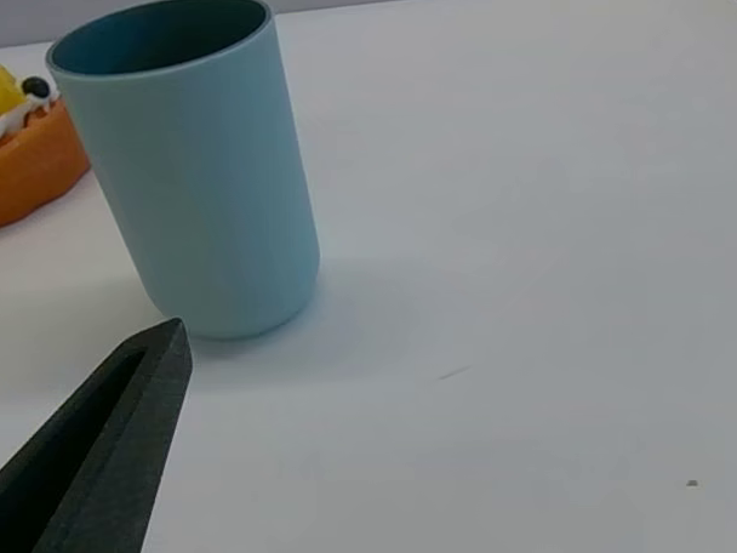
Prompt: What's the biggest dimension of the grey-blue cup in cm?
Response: My estimate is 14.1 cm.

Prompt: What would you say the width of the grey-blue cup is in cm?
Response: Roughly 7.9 cm.

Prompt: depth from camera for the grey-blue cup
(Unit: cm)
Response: I'd estimate 28.9 cm.

